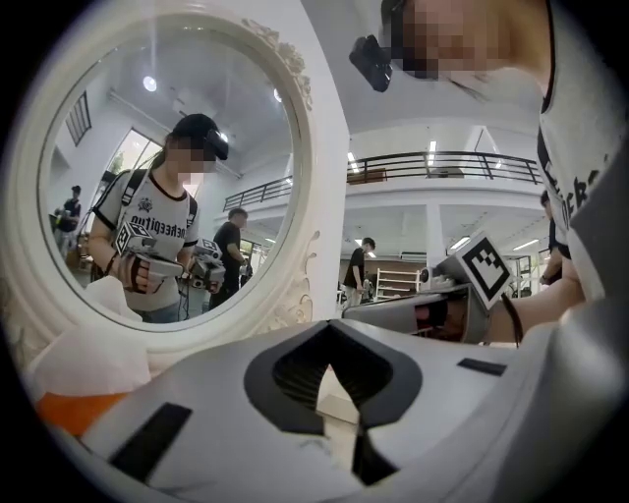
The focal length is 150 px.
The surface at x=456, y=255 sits 11.0 centimetres from the camera.
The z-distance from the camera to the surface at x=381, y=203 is 258.2 centimetres.
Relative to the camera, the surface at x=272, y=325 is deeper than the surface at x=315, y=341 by 18.4 centimetres.
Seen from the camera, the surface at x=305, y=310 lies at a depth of 35.1 centimetres.
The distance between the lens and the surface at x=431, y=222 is 207.8 centimetres.
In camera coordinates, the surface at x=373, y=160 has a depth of 302.7 centimetres.
